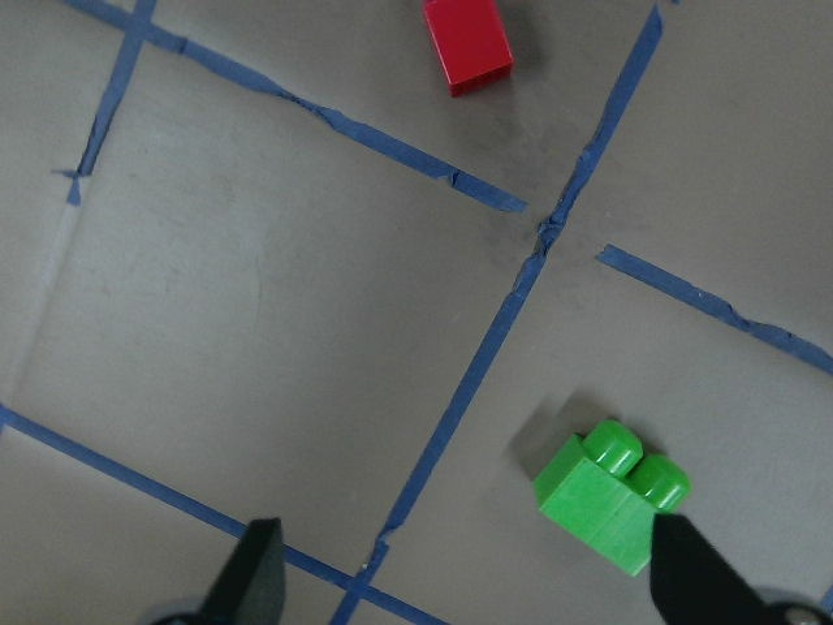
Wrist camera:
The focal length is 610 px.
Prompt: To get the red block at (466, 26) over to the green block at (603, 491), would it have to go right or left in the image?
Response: right

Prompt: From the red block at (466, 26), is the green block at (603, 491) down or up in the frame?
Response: down

